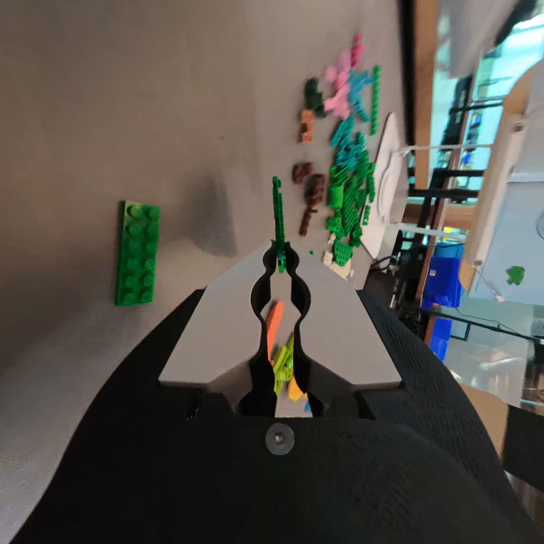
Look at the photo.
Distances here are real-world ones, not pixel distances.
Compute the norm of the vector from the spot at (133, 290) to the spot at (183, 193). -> My estimate is 2.2 inches.
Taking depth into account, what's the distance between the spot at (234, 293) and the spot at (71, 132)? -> Somewhere around 3.3 inches.
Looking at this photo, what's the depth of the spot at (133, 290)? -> The camera is 4.8 inches from the spot at (133, 290).
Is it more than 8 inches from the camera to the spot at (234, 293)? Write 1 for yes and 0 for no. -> 0
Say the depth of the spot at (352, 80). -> That's 10.2 inches.
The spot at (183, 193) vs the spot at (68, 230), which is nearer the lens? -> Pretty sure it's the spot at (68, 230).
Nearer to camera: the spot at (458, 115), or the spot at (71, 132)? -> The spot at (71, 132) is the nearer one.
